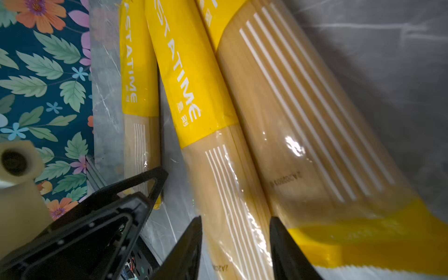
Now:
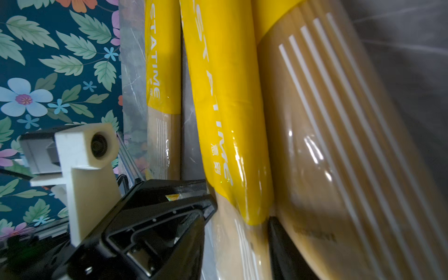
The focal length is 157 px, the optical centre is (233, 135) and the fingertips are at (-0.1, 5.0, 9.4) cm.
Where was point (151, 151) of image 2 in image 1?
[128, 159]
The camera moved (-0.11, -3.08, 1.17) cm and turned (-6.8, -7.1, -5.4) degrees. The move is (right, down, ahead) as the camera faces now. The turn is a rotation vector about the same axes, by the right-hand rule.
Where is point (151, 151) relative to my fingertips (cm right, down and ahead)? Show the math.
In image 1: (128, 159)
Lens distortion: small
With the camera's turn undone = (128, 159) rotated by (6.8, 7.1, 5.4) degrees = (154, 131)
Disparity in y = 131 − 151 = -20 px
Pixels from centre = 131 − 135 = -4 px
Depth = (focal length × move down − pixels from centre × move ahead) / disparity = (157 × (-3.08) − (-4) × 1.17) / (-20) = (-483.56 − (-4.68)) / (-20) = -478.88 / (-20) = 23.9 cm
Right of the camera = (x − centre x) × depth / focal length = (151 − 233) × 23.9 / 157 = -12.5 cm
Down from the camera = (y − centre y) × depth / focal length = (151 − 135) × 23.9 / 157 = 2.4 cm
Offset = (right, down, depth) − fingertips = (-12.5, 2.4, 23.9) − (-0.1, 5.0, 9.4) = (-12.4, -2.6, 14.5) cm
Between the fingers? no
